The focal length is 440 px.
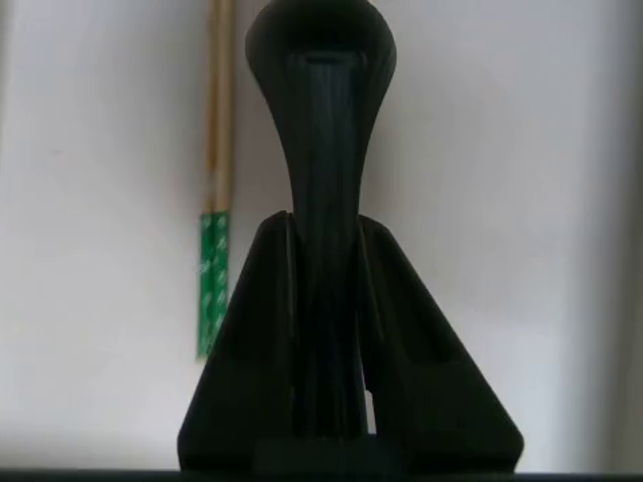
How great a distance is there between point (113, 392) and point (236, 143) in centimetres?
14.0

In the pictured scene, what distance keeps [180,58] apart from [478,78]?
0.150 m

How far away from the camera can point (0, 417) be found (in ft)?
0.697

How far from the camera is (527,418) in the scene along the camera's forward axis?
215 mm

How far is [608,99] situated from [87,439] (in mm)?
311

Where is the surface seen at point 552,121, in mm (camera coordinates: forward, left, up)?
(222, -113, 59)

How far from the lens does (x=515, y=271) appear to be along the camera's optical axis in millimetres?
219

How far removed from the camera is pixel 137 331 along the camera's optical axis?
21.5 cm

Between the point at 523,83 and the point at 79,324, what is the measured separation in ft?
0.829

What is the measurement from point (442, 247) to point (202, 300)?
120mm

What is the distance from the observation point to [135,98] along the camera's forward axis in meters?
0.216

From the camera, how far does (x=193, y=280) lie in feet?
0.707

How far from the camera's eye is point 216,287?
0.209 meters

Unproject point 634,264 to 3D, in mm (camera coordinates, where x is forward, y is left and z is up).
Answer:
(214, -145, -11)

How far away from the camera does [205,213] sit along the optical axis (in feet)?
0.693

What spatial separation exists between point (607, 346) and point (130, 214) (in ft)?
0.794

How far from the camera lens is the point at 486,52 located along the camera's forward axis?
22.2 centimetres

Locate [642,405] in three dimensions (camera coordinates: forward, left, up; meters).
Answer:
(0.203, -0.141, -0.073)
